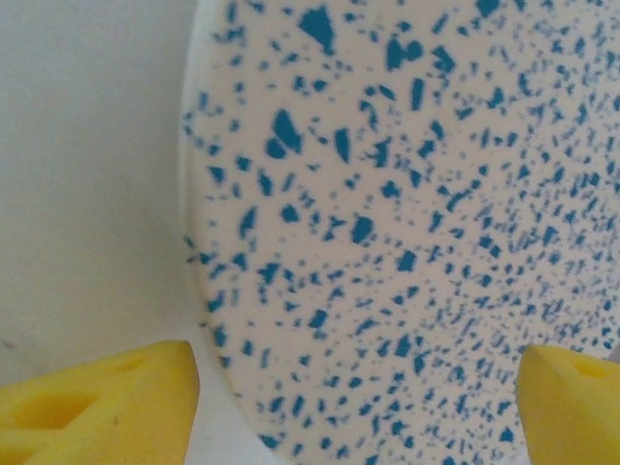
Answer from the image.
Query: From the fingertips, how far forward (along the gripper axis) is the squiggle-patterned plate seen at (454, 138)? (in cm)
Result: 3.6 centimeters
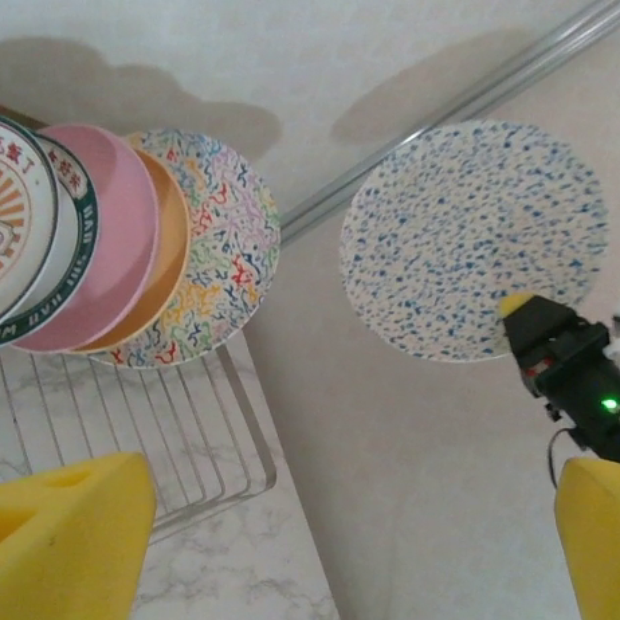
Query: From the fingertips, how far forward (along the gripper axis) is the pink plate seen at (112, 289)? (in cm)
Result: 30.9 centimeters
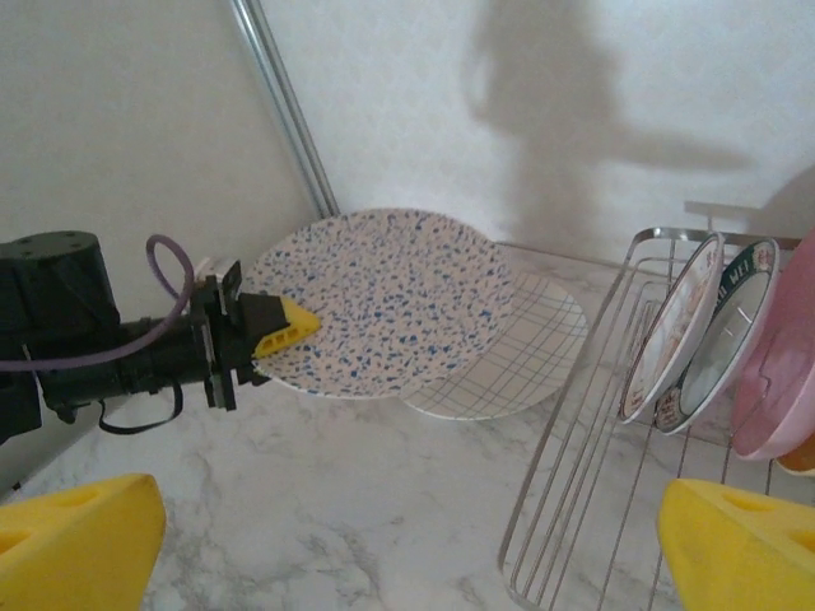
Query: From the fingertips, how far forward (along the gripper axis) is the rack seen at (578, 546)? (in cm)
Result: 22.7 centimeters
